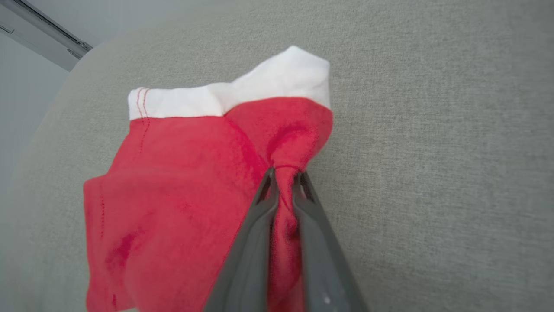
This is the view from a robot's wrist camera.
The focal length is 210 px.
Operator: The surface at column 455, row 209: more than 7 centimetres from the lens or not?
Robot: Yes.
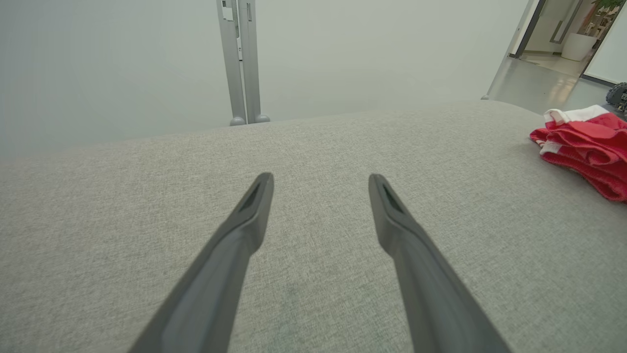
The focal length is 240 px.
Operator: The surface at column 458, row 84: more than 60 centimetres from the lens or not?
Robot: Yes.
